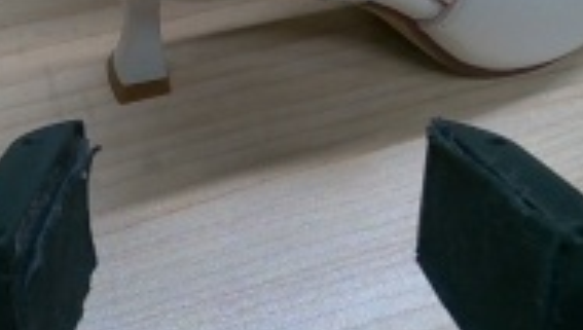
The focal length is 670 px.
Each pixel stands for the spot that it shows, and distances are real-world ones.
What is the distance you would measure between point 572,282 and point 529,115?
138 mm

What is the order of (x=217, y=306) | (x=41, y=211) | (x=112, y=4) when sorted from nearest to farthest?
(x=41, y=211) < (x=217, y=306) < (x=112, y=4)

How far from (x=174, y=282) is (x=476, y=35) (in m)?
0.101

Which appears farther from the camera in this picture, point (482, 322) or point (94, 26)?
point (94, 26)

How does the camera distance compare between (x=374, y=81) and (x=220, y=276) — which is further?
(x=374, y=81)

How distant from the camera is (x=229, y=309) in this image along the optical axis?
0.518ft

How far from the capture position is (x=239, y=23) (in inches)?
8.16

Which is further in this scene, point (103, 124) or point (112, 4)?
point (112, 4)

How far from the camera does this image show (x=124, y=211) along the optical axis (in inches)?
6.54

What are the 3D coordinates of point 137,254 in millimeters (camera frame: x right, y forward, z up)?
(-38, 161, -22)

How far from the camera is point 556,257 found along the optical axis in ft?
0.251

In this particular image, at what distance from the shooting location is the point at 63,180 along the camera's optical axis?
8.5 cm

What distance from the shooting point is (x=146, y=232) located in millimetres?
164

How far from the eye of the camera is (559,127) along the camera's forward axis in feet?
0.675

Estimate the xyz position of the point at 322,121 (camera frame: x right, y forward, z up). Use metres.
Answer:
(0.008, 0.192, 0.012)

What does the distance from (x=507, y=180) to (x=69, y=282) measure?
0.057 metres

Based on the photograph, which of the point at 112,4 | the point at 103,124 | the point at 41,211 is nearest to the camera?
the point at 41,211

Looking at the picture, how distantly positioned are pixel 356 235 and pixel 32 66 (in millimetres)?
103

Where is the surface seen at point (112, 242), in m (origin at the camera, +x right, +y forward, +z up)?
(-0.044, 0.161, -0.019)

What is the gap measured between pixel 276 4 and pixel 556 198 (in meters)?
0.147

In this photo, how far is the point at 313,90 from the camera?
198 millimetres

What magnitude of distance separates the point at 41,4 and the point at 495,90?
141mm

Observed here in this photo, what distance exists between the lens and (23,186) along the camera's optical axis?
78 millimetres
